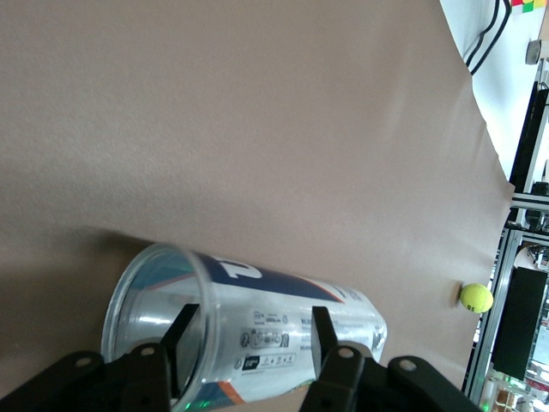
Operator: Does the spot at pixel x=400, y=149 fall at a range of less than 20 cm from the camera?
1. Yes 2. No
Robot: 2. No
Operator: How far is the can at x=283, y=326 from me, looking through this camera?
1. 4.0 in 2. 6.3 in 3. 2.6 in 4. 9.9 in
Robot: 2. 6.3 in
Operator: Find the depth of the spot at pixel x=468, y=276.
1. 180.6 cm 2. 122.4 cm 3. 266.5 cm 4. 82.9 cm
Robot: 4. 82.9 cm
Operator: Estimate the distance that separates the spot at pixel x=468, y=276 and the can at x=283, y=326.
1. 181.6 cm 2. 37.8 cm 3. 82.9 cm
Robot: 3. 82.9 cm
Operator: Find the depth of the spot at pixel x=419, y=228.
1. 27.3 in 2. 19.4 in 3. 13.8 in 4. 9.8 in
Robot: 2. 19.4 in
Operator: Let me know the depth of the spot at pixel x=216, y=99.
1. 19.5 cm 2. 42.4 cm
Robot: 1. 19.5 cm
